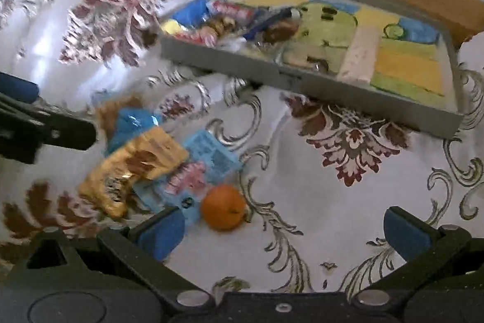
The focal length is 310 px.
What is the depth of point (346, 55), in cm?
33.3
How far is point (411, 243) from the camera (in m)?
0.10
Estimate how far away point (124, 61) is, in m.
0.35
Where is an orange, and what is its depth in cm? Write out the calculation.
Position in the image: (224, 205)
Edge pixels: (207, 192), (239, 224)
Span in the image = sqrt((239 - 207)^2 + (224 - 192)^2) = 45 px
Actual span ≈ 3.7 cm
Depth = focal length * actual span / span in the image = 310 * 3.7 / 45 = 25.5 cm
